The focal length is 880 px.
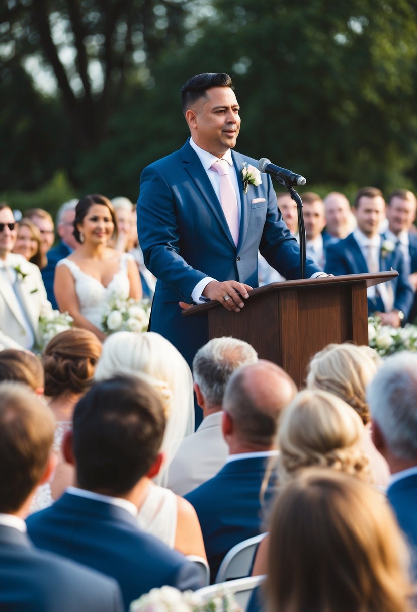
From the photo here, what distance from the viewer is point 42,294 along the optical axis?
705 centimetres

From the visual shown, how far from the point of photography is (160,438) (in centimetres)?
221

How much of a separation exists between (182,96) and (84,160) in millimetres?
20739

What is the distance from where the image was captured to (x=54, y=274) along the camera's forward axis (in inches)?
344

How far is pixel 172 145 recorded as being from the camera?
2322cm

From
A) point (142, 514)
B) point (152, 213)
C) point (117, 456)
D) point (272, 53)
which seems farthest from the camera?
point (272, 53)

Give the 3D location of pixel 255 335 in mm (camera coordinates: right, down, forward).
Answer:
(216, 136, 4074)

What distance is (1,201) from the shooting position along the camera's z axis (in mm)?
16484

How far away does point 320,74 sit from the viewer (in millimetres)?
22891

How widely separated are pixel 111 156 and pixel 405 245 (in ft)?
53.1

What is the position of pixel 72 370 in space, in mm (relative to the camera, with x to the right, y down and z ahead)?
(-564, 269, 3664)

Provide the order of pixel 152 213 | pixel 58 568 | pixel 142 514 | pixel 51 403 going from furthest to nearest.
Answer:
pixel 152 213 > pixel 51 403 > pixel 142 514 > pixel 58 568

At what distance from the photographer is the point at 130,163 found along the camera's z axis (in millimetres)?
23734

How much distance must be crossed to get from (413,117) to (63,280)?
18.9 meters

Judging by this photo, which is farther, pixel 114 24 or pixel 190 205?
pixel 114 24

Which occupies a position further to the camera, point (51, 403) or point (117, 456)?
point (51, 403)

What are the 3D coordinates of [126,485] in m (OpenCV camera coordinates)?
(-0.20, 0.44, 2.15)

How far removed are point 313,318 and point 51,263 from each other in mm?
5204

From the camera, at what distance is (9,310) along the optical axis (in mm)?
6816

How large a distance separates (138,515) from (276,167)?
7.49ft

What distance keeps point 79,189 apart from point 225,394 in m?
24.6

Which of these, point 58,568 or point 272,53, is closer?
point 58,568

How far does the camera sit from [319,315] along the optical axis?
404 centimetres
